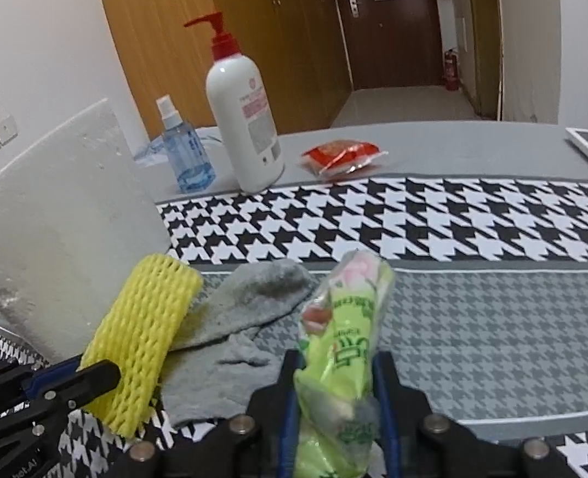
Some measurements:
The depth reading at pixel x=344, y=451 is 0.09m.
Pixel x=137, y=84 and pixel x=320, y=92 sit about 1.45m from each other.
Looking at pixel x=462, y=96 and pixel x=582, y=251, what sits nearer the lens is pixel x=582, y=251.
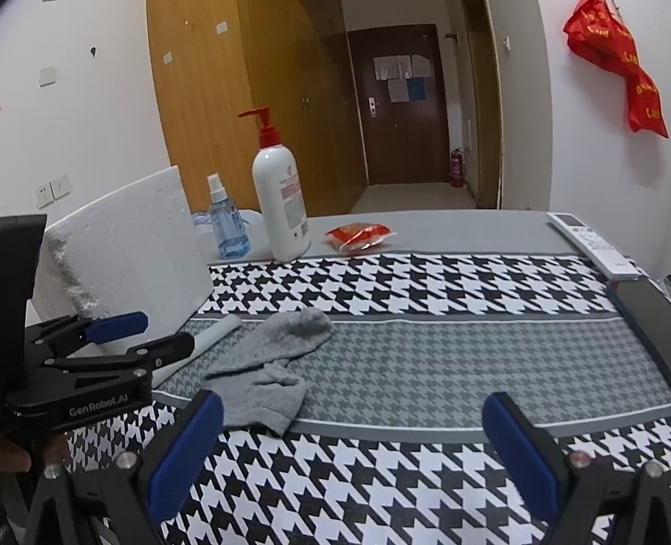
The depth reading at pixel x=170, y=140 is 1.43m.
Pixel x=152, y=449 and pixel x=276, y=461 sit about 0.11m from each other.
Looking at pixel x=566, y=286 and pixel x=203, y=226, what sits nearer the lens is pixel x=566, y=286.
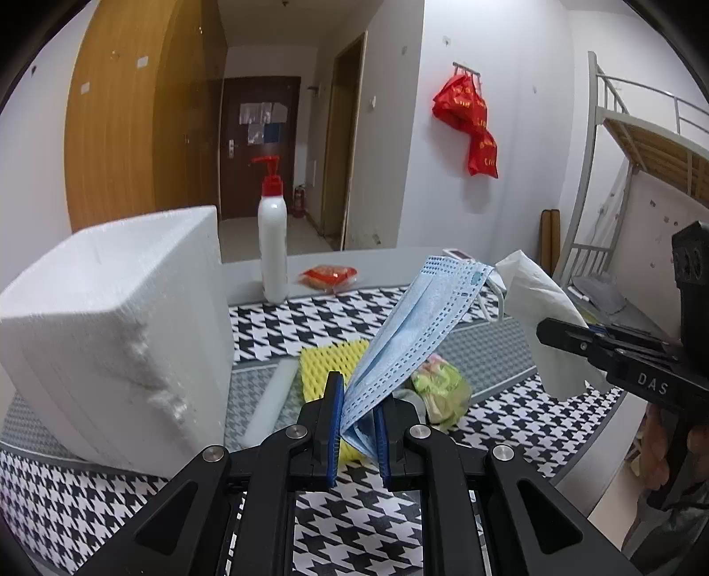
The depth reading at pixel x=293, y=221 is 3.40m.
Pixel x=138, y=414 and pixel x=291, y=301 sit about 0.29m from each other.
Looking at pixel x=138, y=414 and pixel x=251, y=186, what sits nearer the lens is pixel x=138, y=414.
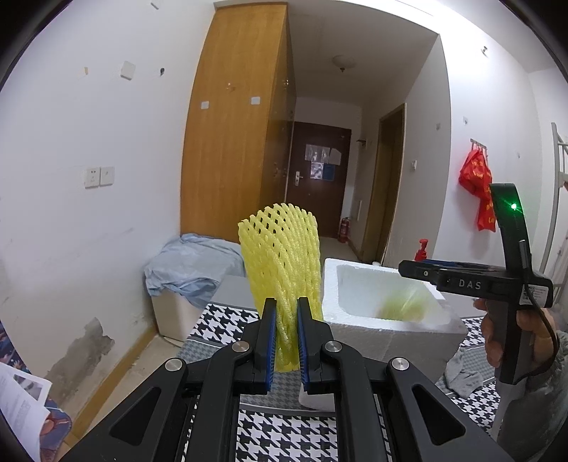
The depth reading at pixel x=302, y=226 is 0.15m.
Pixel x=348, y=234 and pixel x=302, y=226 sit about 3.78m from each other.
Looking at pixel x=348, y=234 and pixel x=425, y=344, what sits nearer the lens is pixel x=425, y=344.
